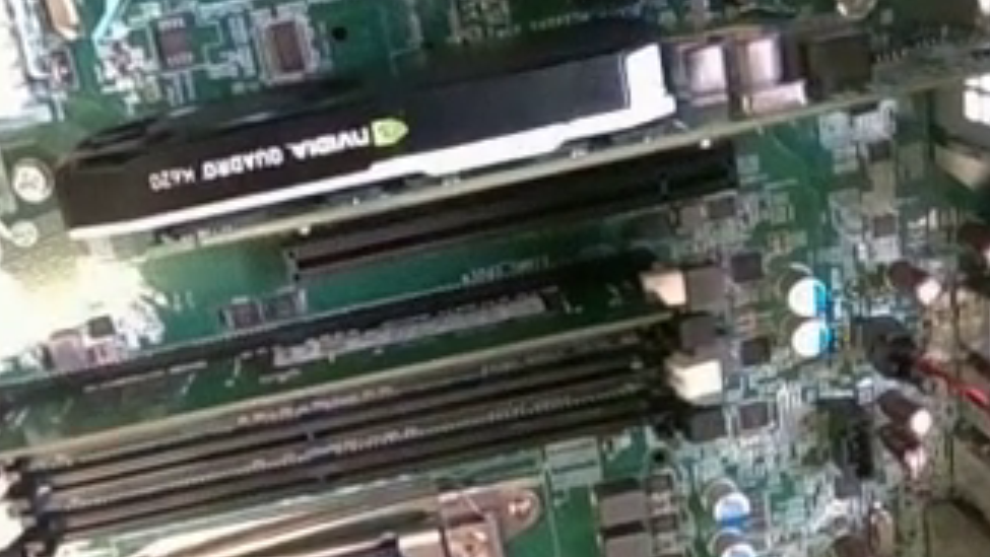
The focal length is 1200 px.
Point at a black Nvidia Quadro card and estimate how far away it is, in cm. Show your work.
Position in the image: (522, 101)
Edges: (58, 199), (663, 69)
Span in pixels = √((663 - 58)² + (199 - 69)²) = 619 px
Actual span ≈ 8.8 cm
Depth = focal length × actual span / span in pixels = 1200 × 8.8 / 619 = 17.1 cm
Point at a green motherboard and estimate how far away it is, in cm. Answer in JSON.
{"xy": [412, 470], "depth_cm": 26.1}
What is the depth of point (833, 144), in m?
0.24
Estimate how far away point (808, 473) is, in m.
0.27
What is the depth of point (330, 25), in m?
0.23
